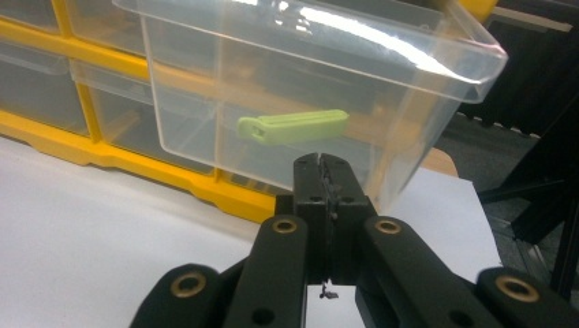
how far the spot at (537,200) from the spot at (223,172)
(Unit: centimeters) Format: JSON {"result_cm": 139}
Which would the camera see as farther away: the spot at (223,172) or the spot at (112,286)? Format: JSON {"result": "spot at (223,172)"}
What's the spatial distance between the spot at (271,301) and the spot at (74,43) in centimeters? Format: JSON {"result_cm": 25}
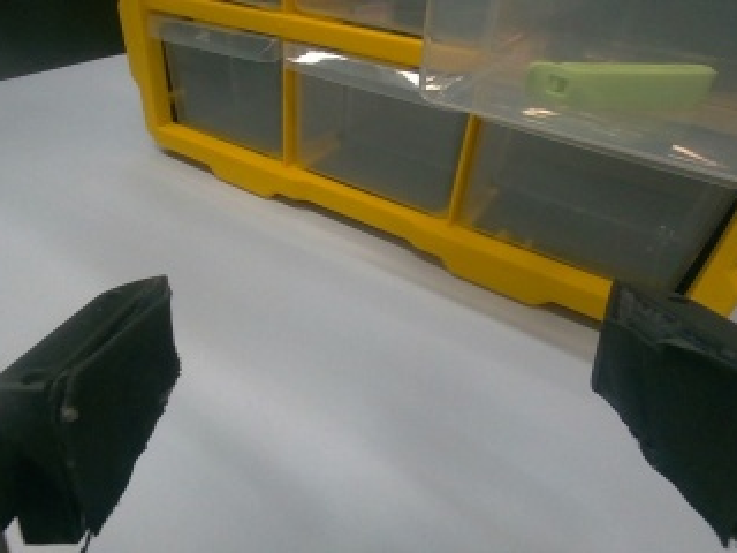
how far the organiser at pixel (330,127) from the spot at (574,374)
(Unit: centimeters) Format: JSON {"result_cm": 19}
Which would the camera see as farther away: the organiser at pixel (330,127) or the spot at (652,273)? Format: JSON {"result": "organiser at pixel (330,127)"}
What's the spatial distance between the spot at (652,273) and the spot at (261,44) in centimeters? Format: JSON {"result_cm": 25}
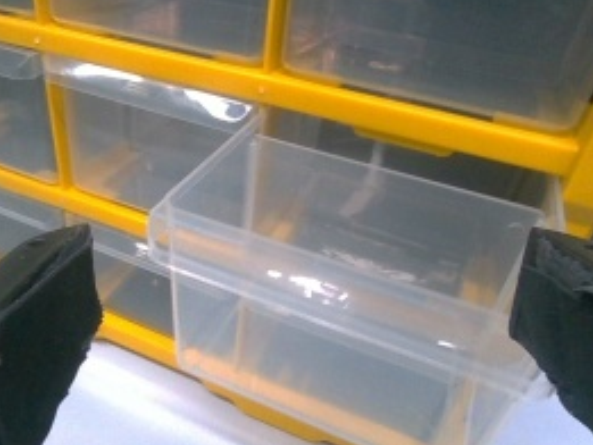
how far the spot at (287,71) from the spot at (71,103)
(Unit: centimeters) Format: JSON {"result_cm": 12}
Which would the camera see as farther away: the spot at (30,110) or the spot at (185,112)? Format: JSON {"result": "spot at (30,110)"}
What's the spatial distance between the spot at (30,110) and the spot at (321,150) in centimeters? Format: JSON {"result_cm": 17}
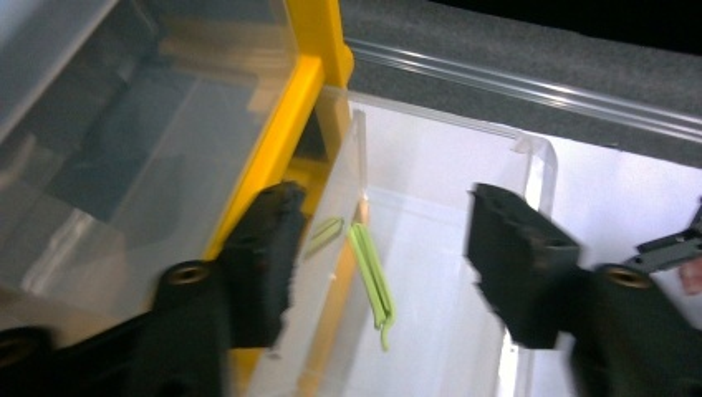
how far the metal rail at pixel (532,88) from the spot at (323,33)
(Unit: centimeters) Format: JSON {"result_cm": 113}
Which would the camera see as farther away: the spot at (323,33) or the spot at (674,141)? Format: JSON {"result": "spot at (674,141)"}
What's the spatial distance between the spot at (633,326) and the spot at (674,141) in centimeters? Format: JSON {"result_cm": 127}
